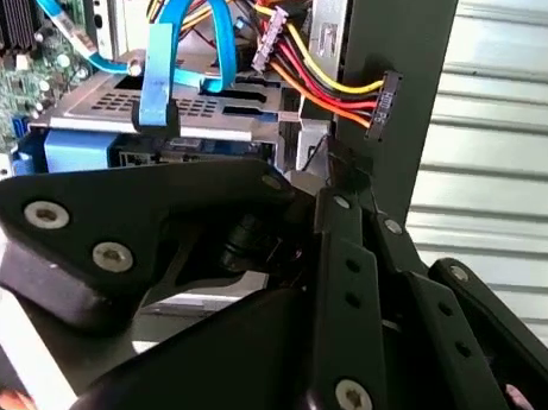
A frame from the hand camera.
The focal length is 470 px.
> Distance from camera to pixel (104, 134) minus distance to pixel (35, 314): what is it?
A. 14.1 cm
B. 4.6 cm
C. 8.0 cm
A
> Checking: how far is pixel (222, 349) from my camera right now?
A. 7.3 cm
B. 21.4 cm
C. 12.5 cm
A
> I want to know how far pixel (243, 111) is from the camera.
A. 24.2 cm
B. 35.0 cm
A
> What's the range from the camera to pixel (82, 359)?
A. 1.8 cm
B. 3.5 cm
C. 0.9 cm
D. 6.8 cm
D
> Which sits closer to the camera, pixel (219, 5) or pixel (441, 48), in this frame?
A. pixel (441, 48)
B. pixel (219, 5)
A
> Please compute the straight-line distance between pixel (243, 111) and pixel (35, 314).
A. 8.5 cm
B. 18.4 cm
B
